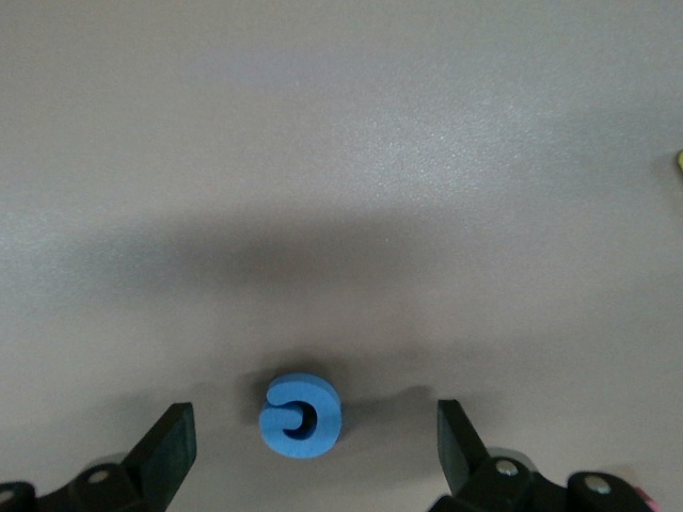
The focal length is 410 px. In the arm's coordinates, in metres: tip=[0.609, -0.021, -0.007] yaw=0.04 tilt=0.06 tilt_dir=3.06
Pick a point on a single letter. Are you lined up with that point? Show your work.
Single letter: pixel (301, 415)
Going straight down, the gripper lands at: (316, 407)
Offset right in the picture ≈ -0.005 m
Offset up in the picture ≈ -0.001 m
Picture right, in the arm's axes = (cos(yaw), sin(yaw)) = (cos(0.04), sin(0.04)) = (0.999, 0.040)
Picture up, in the arm's axes = (-sin(yaw), cos(yaw)) = (-0.040, 0.999)
Move = offset right × picture right + offset up × picture up = -0.005 × (0.999, 0.040) + (-0.001) × (-0.040, 0.999) = (-0.005, -0.001) m
New position = tip + move = (0.609, -0.021) + (-0.005, -0.001) = (0.604, -0.022) m
Length of the move = √((-0.005)² + (-0.001)²) = 0.005 m
Lined up (within 0.02 m)? 0.005 < 0.02, so yes
